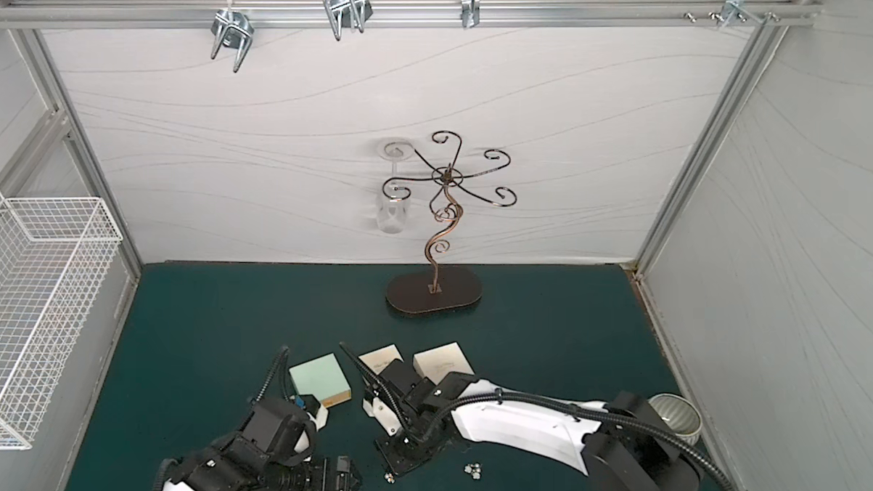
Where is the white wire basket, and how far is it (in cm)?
(39, 272), 78.2 cm
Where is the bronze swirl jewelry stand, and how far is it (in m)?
(449, 197), 0.988 m
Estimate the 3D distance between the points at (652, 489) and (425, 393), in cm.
30.7
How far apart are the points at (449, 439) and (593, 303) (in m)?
0.69
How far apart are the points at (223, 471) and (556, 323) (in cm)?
82.3
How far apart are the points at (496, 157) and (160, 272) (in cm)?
78.9
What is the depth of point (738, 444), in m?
0.97
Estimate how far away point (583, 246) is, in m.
1.23
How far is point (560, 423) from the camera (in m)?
0.54
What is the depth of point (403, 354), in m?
1.04
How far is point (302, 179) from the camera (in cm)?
112.6
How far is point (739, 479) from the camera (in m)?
0.97
